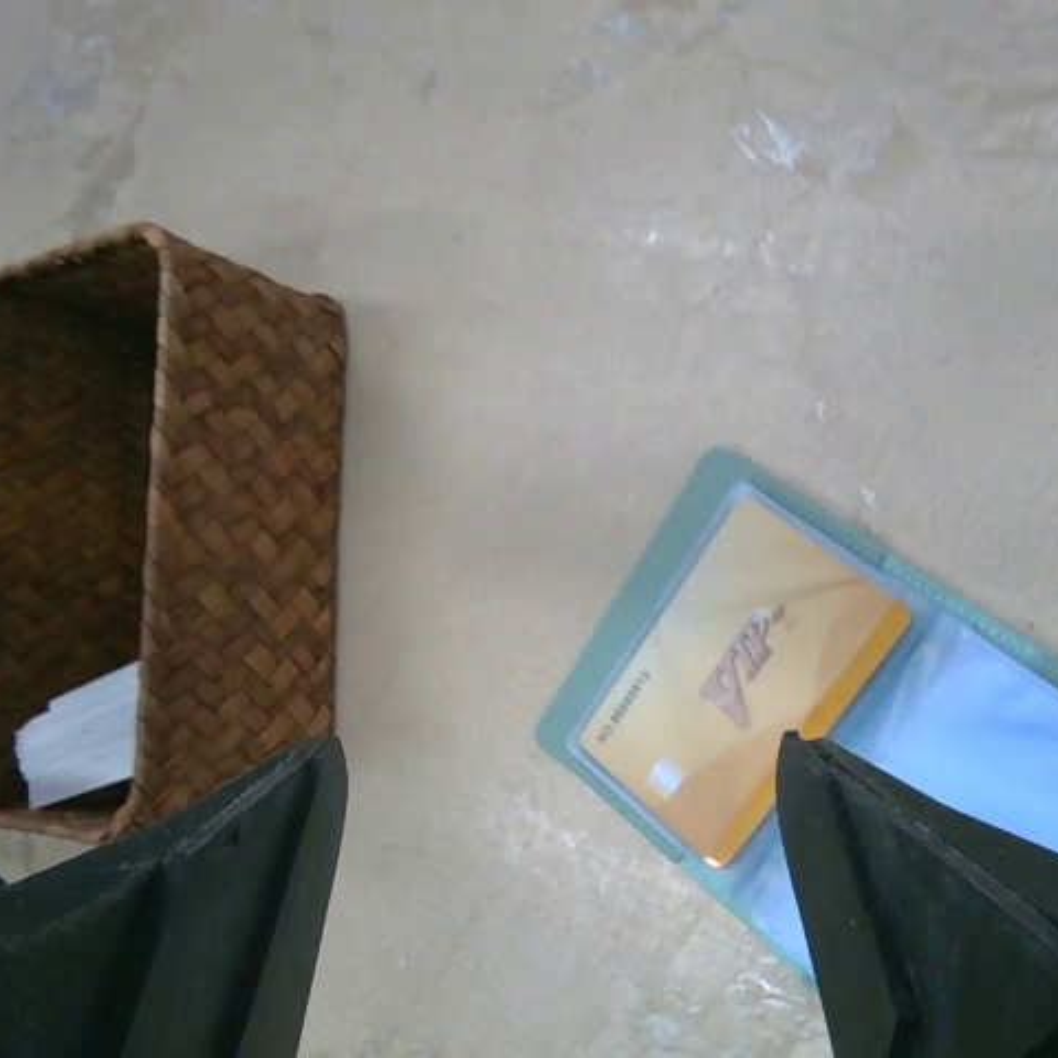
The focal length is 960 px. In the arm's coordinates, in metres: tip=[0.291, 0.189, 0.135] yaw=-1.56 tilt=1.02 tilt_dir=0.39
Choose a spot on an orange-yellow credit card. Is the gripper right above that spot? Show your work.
Orange-yellow credit card: at (774, 633)
Spot straight below the gripper: (812, 746)
Gap right in the image: about -0.005 m
Gap up in the image: about 0.030 m
Image right, in the arm's axes = (cos(yaw), sin(yaw)) = (cos(-1.56), sin(-1.56)) = (0.011, -1.000)
Image up, in the arm's axes = (-sin(yaw), cos(yaw)) = (1.000, 0.011)
Move = gap right * image right + gap up * image up = -0.005 * (0.011, -1.000) + 0.030 * (1.000, 0.011) = (0.030, 0.005) m
Target = tip + move = (0.291, 0.189) + (0.030, 0.005) = (0.321, 0.194) m
Distance to move = sqrt(0.030^2 + 0.005^2) = 0.030 m
Lined up (within 0.02 m)? 0.030 >= 0.02, so no
